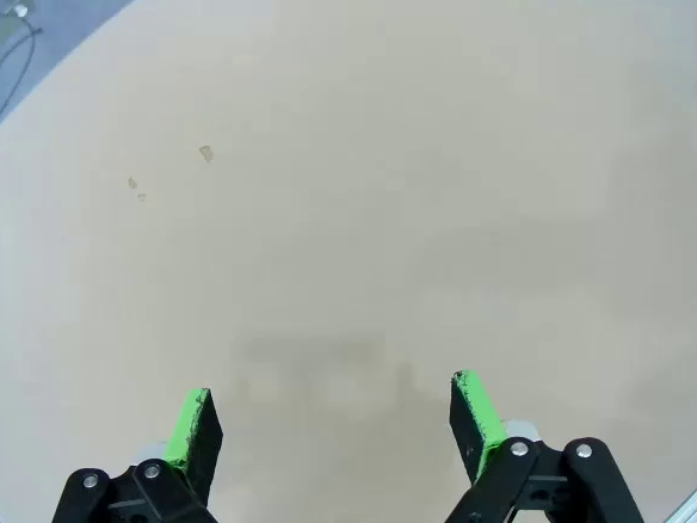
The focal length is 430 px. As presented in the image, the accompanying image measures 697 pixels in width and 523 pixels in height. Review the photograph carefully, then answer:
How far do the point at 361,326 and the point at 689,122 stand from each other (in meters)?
0.29

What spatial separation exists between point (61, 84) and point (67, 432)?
0.29m

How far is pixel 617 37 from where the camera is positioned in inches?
10.15

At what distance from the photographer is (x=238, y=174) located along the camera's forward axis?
10.50 inches

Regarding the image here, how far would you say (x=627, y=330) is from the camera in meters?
0.23

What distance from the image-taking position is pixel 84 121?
11.27 inches

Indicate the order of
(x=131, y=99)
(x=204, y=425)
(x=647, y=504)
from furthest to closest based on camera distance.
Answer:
(x=131, y=99) > (x=647, y=504) > (x=204, y=425)

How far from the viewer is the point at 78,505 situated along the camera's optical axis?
3.19 inches

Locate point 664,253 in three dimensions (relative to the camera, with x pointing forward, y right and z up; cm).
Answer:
(23.4, 21.0, 0.8)

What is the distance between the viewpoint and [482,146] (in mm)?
254

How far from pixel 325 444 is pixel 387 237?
5.03 inches

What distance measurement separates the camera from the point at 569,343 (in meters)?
0.23

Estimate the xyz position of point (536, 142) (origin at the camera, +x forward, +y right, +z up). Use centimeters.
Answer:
(25.1, 12.0, 7.7)

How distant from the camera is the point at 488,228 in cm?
24.7

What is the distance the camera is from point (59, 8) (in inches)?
59.49

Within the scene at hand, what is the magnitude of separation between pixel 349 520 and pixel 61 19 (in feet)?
7.48

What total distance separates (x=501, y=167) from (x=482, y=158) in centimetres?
1.3

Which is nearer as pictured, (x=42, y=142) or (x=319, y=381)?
(x=319, y=381)

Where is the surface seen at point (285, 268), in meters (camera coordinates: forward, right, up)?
(0.254, -0.037, -0.004)

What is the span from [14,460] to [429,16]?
47.5 cm

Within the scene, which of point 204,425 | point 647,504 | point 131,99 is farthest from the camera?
point 131,99

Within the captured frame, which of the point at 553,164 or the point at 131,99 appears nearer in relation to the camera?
the point at 553,164

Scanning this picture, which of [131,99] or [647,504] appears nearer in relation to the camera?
[647,504]
